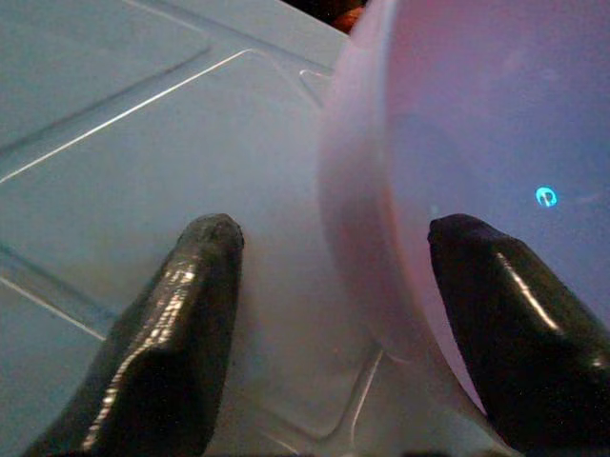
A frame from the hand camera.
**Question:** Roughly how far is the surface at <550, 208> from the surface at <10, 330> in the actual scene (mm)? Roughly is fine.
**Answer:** 170 mm.

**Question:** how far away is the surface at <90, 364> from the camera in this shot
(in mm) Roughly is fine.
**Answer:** 75 mm.

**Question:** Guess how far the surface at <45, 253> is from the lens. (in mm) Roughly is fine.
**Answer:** 80 mm.

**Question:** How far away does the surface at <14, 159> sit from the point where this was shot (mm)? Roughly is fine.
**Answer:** 84 mm.

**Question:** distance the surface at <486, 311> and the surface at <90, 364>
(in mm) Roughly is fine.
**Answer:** 76 mm.

